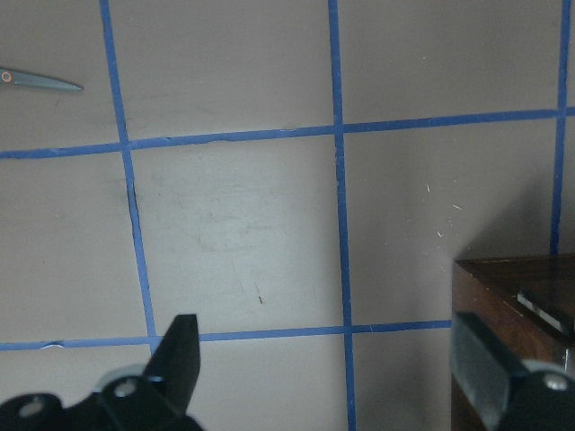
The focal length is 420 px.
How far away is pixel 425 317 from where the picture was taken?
1.585 ft

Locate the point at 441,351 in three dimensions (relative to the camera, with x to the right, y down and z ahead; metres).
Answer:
(0.177, 0.161, 0.489)

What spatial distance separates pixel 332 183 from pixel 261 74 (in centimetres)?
14.2

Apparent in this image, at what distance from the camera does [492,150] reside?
0.458 meters

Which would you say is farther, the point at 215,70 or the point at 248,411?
the point at 248,411

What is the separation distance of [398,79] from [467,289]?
0.238 meters

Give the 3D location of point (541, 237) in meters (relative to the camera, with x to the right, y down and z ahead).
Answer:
(0.282, 0.026, 0.468)

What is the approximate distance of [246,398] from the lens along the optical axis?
0.502m

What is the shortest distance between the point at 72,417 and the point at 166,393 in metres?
0.020

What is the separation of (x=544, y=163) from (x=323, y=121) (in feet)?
0.814

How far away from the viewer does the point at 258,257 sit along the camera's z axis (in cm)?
47.8

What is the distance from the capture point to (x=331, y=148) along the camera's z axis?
1.510ft

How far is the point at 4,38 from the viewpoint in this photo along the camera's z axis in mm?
452

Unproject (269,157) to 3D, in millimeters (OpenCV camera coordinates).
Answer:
(-24, -64, 463)

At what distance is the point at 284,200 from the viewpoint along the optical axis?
18.47 inches

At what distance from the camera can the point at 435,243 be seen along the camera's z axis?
18.59 inches

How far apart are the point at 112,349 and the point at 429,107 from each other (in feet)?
1.515

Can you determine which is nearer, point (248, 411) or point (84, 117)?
point (84, 117)

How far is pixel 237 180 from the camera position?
0.467 metres

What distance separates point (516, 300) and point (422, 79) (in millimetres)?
244
